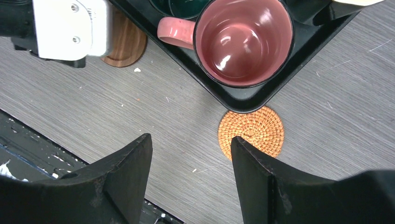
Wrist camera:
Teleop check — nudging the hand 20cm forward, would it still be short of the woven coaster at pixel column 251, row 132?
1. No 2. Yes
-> 1
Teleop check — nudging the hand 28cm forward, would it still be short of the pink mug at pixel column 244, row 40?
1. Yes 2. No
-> 2
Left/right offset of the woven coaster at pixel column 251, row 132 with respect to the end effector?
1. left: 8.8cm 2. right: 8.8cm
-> 2
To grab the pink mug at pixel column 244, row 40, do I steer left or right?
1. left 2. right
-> 2
